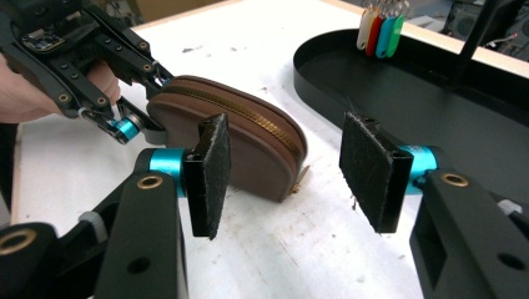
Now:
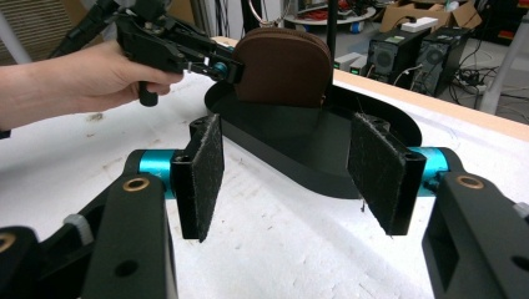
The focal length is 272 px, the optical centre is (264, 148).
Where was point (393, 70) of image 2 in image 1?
[473, 40]
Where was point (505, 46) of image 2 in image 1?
out of view
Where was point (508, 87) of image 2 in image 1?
out of view
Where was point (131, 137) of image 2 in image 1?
hidden
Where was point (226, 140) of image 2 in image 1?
[319, 116]
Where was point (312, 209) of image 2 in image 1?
hidden
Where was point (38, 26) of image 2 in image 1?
out of view
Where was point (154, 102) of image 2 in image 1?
hidden
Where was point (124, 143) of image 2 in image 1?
hidden
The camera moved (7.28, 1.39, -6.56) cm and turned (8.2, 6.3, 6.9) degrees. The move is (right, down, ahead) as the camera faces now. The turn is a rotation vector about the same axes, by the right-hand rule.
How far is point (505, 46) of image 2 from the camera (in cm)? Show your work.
Same point in image 1: out of view, so can't triangulate
Depth by eye ≈ 205.8 cm
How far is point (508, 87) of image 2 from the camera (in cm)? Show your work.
Same point in image 1: out of view, so can't triangulate
Depth by eye ≈ 159.5 cm
